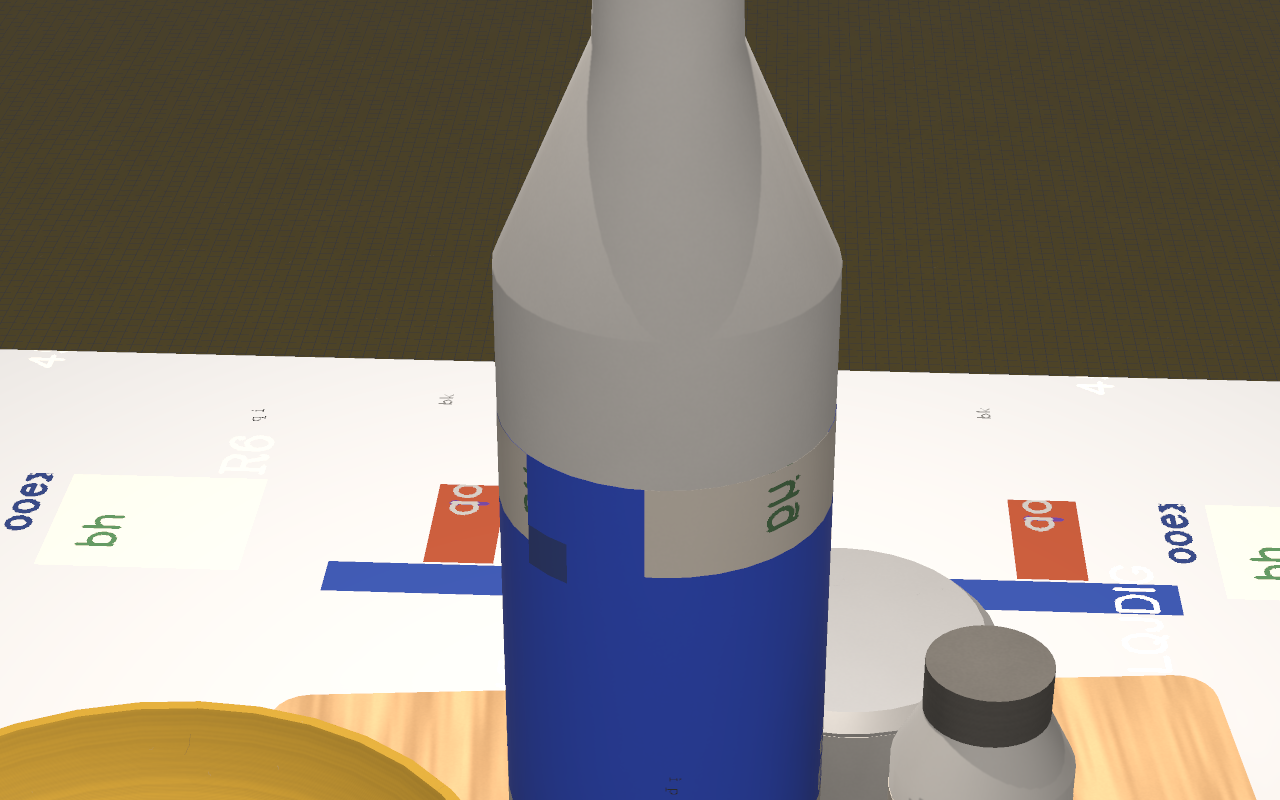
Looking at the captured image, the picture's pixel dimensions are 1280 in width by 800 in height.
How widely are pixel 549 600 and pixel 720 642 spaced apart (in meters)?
0.039

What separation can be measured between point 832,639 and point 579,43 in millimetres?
2642

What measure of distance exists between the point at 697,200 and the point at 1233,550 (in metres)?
0.334

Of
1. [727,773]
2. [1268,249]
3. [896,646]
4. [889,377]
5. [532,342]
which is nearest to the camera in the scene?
[532,342]

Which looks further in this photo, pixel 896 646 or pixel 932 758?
pixel 896 646

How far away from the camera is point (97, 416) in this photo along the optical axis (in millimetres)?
883

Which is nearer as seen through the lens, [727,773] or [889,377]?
[727,773]

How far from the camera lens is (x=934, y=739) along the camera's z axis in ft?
2.002

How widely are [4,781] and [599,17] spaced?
263 mm

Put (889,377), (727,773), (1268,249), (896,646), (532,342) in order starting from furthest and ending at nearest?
(1268,249) → (889,377) → (896,646) → (727,773) → (532,342)

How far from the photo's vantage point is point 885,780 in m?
0.690

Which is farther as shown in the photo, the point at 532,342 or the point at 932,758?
the point at 932,758

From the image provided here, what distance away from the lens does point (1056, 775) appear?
611mm

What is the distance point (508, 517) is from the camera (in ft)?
1.940

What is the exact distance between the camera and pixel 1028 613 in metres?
0.784

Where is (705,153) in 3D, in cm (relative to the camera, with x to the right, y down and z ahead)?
(1.3, -5.0, 53.8)

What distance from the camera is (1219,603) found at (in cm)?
78.8

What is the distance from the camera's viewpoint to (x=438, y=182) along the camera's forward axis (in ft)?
9.691

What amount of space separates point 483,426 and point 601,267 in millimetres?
340

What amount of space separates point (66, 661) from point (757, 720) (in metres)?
0.253

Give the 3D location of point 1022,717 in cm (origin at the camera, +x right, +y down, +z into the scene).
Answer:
(8.7, 7.2, 60.1)

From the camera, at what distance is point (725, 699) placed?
59.0 centimetres

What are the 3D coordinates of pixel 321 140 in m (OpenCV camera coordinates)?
(-0.367, -0.299, 3.051)
